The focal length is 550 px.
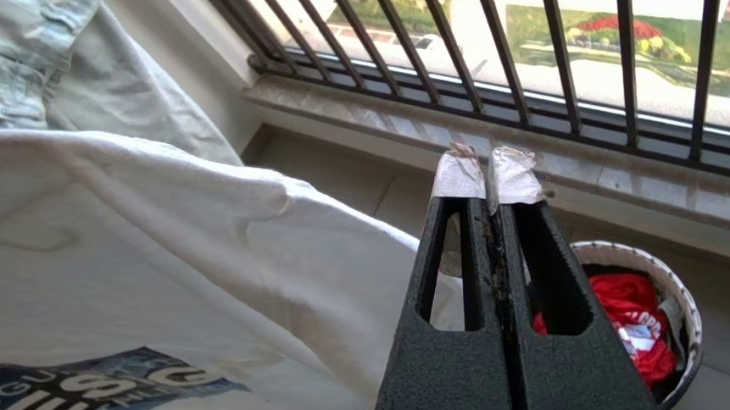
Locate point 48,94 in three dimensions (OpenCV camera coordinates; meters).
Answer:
(-0.492, -0.175, 0.922)

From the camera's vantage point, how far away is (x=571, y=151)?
47.81 inches

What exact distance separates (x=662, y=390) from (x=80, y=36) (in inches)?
45.39

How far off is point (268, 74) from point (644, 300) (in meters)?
1.286

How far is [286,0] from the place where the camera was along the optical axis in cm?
153.4

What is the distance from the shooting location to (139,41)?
5.184 feet

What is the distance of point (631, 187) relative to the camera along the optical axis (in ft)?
3.650

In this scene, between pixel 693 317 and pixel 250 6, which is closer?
pixel 693 317

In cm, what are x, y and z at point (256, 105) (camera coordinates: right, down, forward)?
(-35.2, -33.2, 186.7)

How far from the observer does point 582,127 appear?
3.845 feet

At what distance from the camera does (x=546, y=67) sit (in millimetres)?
1184

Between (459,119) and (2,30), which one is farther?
(459,119)

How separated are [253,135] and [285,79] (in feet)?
0.971

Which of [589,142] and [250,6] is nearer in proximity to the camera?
[589,142]

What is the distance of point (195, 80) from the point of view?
1734 mm

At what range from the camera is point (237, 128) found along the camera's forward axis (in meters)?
1.896

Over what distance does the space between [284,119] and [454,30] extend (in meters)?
0.768
